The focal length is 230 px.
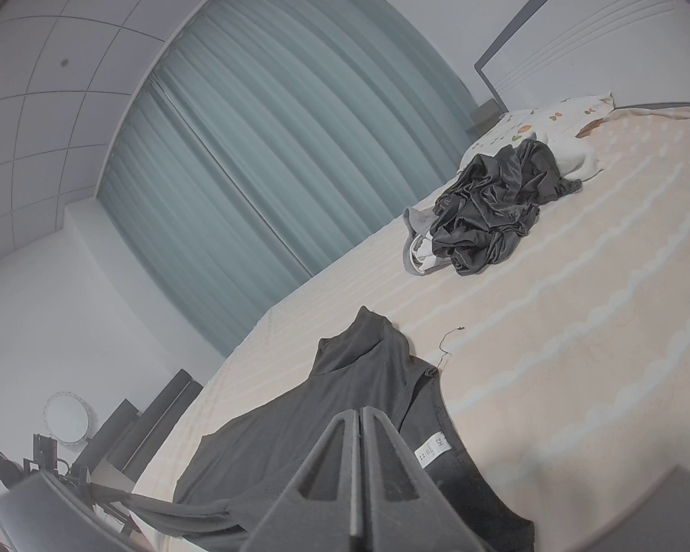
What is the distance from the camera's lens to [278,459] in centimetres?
25.3

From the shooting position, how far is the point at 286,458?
24.7 cm

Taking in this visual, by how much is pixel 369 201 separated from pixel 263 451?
152.6 cm

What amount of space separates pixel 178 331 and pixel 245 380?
6.940 feet

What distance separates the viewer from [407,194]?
4.932ft

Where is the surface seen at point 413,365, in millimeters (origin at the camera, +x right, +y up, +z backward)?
(78, -102, -242)

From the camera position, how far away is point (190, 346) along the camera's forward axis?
84.50 inches

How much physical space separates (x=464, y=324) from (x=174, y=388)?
2.59 meters

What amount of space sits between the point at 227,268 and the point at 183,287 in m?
0.65

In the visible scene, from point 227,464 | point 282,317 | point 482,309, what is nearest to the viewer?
point 482,309

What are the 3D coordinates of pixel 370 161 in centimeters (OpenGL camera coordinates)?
(17.1, 77.4, -146.5)

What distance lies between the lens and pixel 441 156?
139.7cm

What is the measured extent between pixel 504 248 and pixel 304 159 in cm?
153.9

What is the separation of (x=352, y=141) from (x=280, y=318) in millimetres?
1222

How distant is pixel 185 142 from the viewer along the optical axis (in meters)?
1.54

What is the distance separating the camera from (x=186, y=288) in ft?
6.82

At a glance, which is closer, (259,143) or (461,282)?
(461,282)

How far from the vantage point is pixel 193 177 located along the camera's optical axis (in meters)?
1.65

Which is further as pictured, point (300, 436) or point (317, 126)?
point (317, 126)

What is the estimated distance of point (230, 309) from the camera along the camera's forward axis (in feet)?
6.95

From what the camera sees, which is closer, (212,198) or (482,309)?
(482,309)

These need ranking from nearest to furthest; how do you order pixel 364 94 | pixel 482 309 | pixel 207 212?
pixel 482 309, pixel 364 94, pixel 207 212

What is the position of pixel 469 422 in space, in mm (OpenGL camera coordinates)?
(106, -123, -155)
